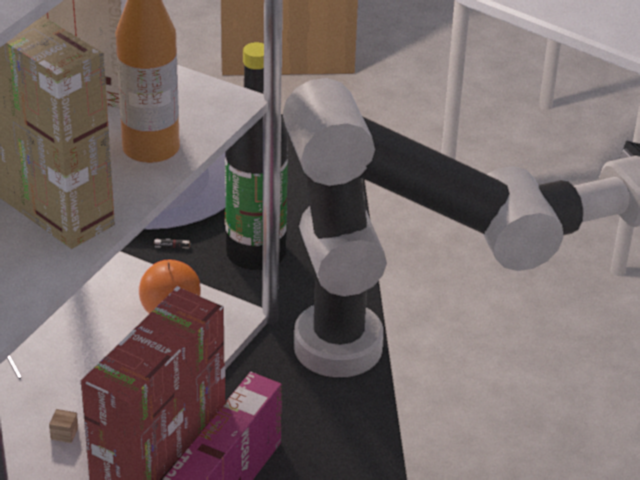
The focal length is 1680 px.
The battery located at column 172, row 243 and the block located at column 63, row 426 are 0.4 meters apart.
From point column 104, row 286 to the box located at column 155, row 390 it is 0.4 meters.
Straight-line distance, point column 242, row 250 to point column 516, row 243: 0.4 meters.
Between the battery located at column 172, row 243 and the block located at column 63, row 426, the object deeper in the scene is the battery.
